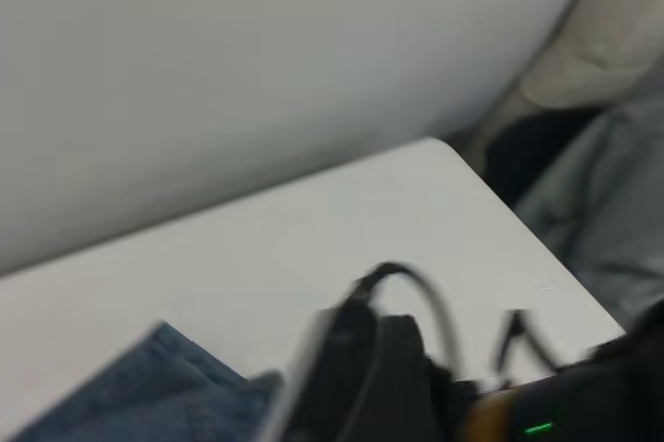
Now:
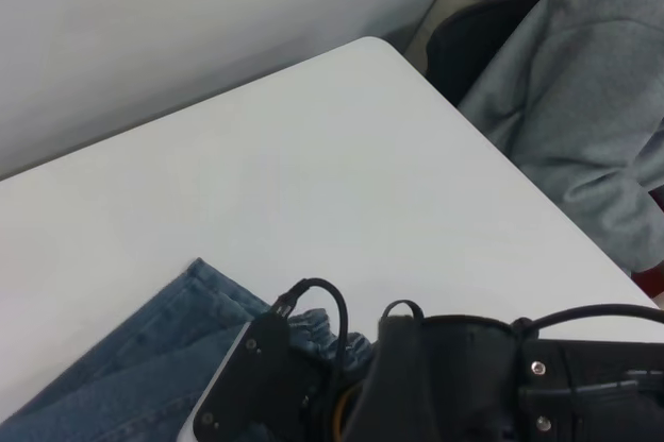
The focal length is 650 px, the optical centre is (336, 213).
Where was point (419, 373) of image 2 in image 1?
on the gripper
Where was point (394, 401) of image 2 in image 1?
on the gripper
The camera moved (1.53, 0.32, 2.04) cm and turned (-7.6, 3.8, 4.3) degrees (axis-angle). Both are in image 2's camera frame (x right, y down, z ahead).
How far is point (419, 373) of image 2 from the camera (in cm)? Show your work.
Same point in image 1: it moves with the camera, so can't triangulate
Depth: about 10.2 cm
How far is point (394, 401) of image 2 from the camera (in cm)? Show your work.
Same point in image 1: it moves with the camera, so can't triangulate
Depth: about 9.4 cm
